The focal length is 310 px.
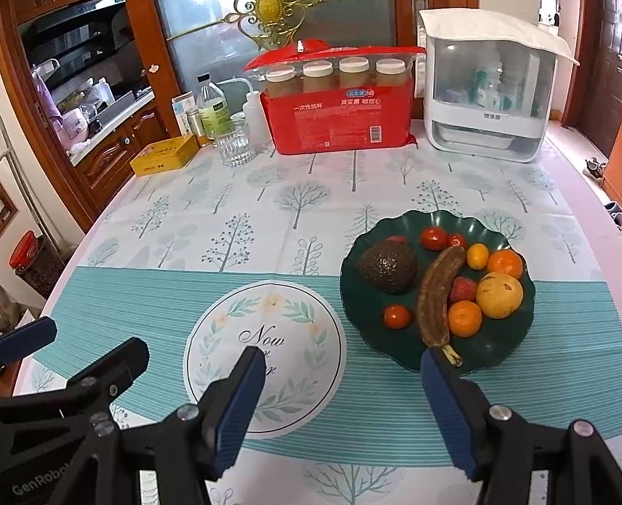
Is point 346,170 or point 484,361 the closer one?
point 484,361

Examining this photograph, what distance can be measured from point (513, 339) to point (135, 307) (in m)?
0.52

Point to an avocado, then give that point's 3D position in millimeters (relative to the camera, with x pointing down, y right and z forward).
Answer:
(389,267), at (16, 85, 325)

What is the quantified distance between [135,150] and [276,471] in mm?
1873

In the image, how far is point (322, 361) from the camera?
318 millimetres

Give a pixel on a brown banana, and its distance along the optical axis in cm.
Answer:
[437,297], 30.0 cm

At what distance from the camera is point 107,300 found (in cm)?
44.1

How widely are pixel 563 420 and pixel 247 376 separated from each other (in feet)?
1.09

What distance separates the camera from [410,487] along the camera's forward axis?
210mm

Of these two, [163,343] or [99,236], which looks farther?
[99,236]

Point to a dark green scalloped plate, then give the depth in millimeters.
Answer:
(382, 227), 407 millimeters

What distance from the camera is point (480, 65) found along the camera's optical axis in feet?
1.37

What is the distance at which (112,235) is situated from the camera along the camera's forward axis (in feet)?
1.87

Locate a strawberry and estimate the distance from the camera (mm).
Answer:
(463, 288), 303 mm

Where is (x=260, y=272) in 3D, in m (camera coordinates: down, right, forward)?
(0.028, -0.070, 0.421)

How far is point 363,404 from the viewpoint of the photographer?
0.911ft

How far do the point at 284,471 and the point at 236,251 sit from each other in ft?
1.03

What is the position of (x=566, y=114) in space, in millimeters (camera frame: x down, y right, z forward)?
(-1430, 2437, 1982)

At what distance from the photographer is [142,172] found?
731 millimetres

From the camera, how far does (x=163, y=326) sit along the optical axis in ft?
1.27

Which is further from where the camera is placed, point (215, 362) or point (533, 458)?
point (215, 362)
